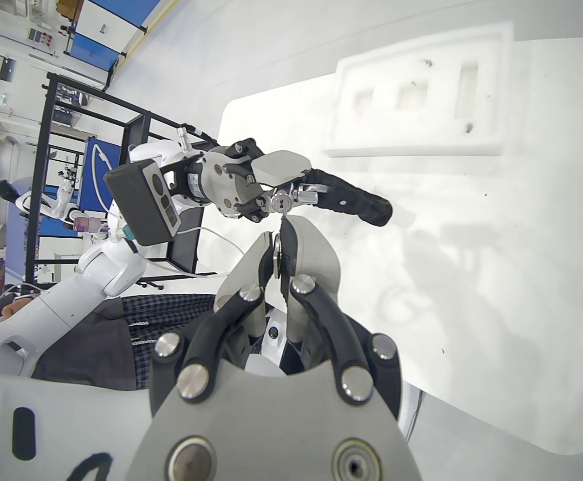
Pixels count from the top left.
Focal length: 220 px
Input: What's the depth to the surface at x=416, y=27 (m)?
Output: 0.911 meters
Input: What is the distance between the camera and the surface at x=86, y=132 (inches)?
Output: 159.6 inches
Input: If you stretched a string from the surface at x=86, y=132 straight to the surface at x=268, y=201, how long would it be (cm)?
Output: 572.9 centimeters
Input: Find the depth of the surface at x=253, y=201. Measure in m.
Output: 0.233 meters
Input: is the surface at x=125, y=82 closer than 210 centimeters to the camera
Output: No
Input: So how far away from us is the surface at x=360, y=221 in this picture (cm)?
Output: 45.2 centimeters
